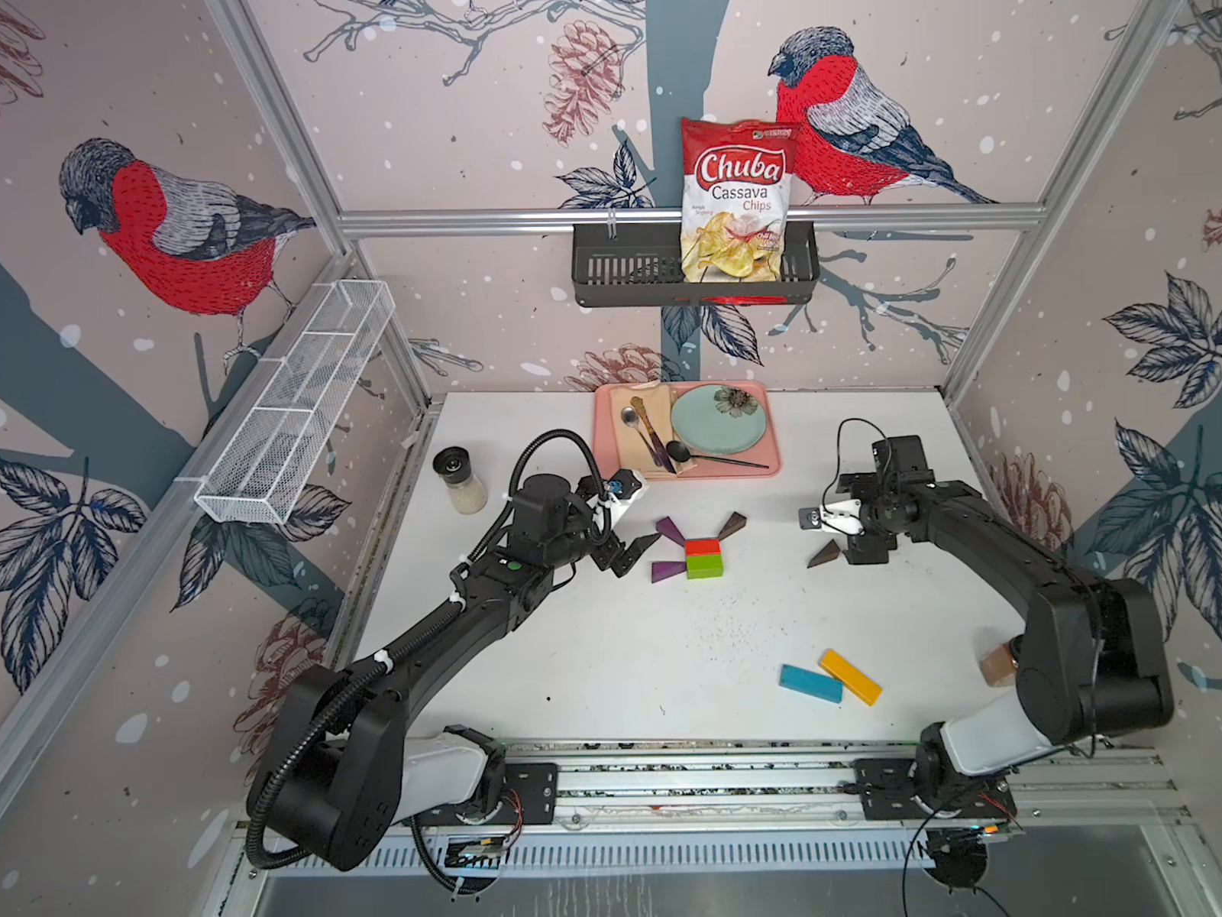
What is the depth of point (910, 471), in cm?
72.7
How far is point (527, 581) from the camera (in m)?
0.61
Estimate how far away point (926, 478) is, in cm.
72.4
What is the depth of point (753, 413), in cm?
117.5
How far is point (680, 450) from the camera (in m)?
1.11
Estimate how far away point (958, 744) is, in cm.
64.1
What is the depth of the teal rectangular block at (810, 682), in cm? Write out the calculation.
True span ~ 9.0 cm
Opposite edges: (780, 673), (840, 691)
Apparent span = sqrt((840 - 780)**2 + (691 - 673)**2) = 63 px
Focal length ~ 560 px
Depth = focal length * true span / apparent span = 560 * 9.0 / 63 = 80.0 cm
